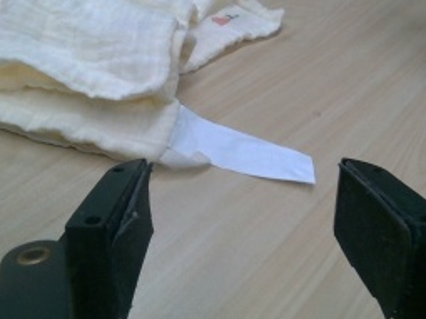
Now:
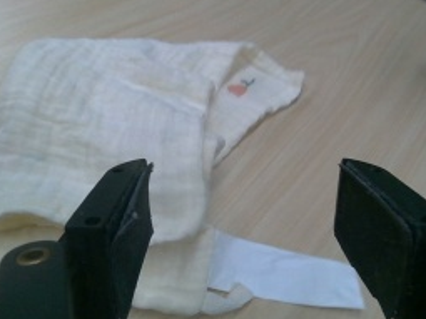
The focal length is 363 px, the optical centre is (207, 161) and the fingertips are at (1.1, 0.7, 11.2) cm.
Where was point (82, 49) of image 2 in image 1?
out of view
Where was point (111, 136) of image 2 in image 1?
[96, 24]
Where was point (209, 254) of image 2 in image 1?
[173, 121]
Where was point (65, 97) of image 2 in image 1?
out of view
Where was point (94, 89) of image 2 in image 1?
out of view
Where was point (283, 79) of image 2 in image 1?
[265, 17]
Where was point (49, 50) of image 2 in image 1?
out of view
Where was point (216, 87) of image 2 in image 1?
[199, 13]
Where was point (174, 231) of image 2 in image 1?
[139, 88]
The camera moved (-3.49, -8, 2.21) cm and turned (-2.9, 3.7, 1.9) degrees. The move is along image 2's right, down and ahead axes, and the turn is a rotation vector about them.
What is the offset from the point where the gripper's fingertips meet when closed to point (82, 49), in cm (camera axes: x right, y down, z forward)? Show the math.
Match in image 1: out of view, so can't triangulate
Estimated depth ≈ 23.1 cm
Right of the camera = (x − centre x) × depth / focal length = (82 − 207) × 23.1 / 363 = -8.0 cm
Down from the camera = (y − centre y) × depth / focal length = (49 − 161) × 23.1 / 363 = -7.1 cm
Offset = (right, down, depth) − fingertips = (-8.0, -7.1, 23.1) − (1.1, 0.7, 11.2) = (-9.1, -7.8, 11.9) cm
Between the fingers? no
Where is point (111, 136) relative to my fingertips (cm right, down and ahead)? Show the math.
Match in image 1: (96, 24)
Lens distortion: small
Without the rotation = (96, 24) rotated by (2.9, -3.7, -1.9) degrees = (62, 3)
Shift in y = 3 − 136 = -133 px
Pixels from centre = 3 − 161 = -158 px
Depth = (focal length × move down − pixels from centre × move ahead) / shift = (363 × (-8) − (-158) × 2.21) / (-133) = (-2904 − (-349.18)) / (-133) = -2554.82 / (-133) = 19.2 cm
Right of the camera = (x − centre x) × depth / focal length = (111 − 207) × 19.2 / 363 = -5.1 cm
Down from the camera = (y − centre y) × depth / focal length = (136 − 161) × 19.2 / 363 = -1.3 cm
Offset = (right, down, depth) − fingertips = (-5.1, -1.3, 19.2) − (1.1, 0.7, 11.2) = (-6.2, -2.0, 8.0) cm
Between the fingers? no
